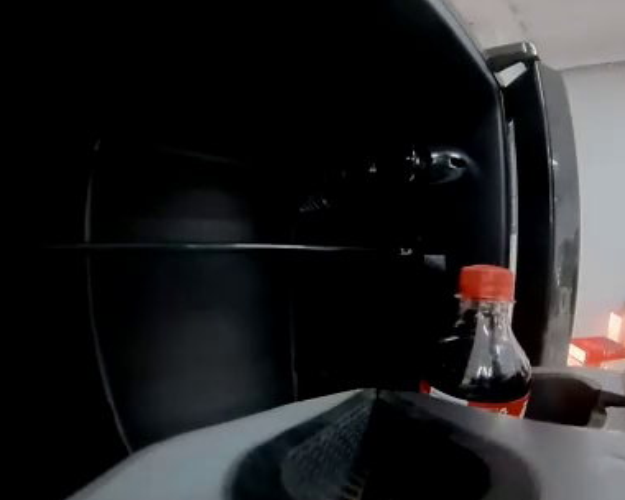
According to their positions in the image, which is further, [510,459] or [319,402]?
[319,402]

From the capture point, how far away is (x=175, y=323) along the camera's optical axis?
0.318m

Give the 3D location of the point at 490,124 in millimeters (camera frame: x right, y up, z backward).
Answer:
(143, 111, -163)

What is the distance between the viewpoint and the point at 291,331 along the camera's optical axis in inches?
16.22

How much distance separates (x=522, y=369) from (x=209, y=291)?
35.8 centimetres

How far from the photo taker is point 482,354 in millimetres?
99

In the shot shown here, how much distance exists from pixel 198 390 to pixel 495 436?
1.273 feet

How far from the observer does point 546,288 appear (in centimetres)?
13.5

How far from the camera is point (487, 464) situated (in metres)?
0.038

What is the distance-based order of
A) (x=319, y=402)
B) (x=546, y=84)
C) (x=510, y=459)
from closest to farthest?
(x=510, y=459)
(x=319, y=402)
(x=546, y=84)

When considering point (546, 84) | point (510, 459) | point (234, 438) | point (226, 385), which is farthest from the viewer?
point (226, 385)

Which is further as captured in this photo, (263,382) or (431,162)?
(263,382)

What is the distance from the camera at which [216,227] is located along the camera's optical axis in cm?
35.1

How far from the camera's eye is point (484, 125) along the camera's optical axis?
0.547 feet

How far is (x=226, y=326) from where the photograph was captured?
35.7 centimetres

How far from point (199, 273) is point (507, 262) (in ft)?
1.175

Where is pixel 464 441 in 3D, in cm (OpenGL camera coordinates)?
(4.0, -5.5, -4.9)

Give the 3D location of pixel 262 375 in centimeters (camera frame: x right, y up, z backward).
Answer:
(-8.9, -20.2, -38.4)

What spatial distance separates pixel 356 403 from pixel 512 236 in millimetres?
189

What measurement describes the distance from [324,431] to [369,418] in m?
0.029

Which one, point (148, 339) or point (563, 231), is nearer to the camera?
point (563, 231)

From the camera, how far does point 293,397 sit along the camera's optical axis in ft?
1.357

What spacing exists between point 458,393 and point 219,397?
0.362 m
